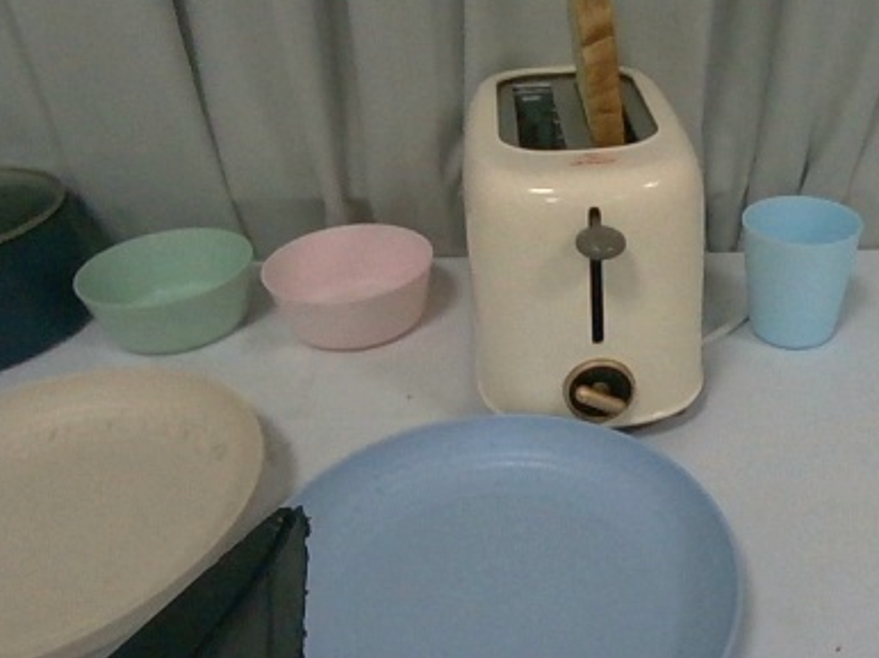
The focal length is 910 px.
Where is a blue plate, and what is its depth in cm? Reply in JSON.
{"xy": [524, 604], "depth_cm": 41.8}
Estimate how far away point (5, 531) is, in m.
0.468
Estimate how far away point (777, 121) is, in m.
0.646
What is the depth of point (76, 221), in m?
0.641
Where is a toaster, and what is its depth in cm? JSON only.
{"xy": [584, 231], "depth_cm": 45.4}
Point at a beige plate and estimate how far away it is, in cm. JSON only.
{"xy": [12, 536], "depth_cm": 46.5}
